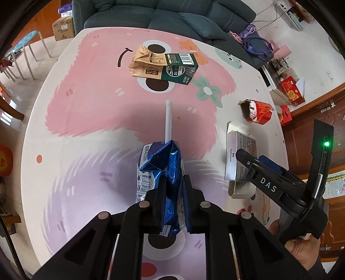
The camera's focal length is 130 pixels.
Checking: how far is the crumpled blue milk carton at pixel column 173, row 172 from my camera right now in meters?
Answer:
It's roughly 0.11 meters from the lens.
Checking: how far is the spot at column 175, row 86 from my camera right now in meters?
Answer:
It's roughly 0.22 meters from the lens.
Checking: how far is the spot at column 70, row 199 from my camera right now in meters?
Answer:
It's roughly 0.12 meters from the lens.
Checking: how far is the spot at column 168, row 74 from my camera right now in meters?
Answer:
It's roughly 0.20 meters from the lens.
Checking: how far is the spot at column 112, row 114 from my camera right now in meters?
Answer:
It's roughly 0.17 meters from the lens.
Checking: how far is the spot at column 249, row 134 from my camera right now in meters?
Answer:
It's roughly 0.25 meters from the lens.
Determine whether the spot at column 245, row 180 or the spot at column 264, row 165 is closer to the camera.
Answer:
The nearer one is the spot at column 264, row 165.
